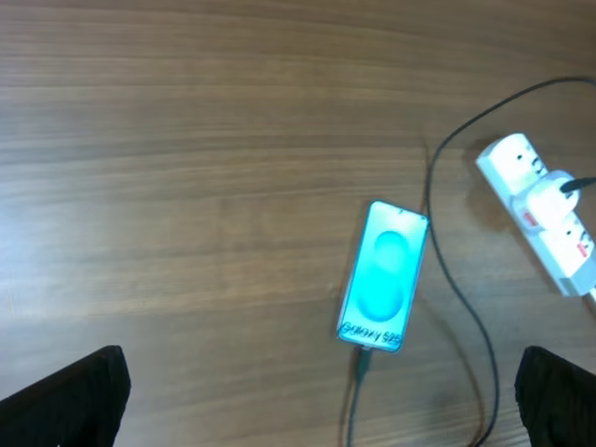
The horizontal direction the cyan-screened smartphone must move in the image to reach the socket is right.
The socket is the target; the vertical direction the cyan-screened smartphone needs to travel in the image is up.
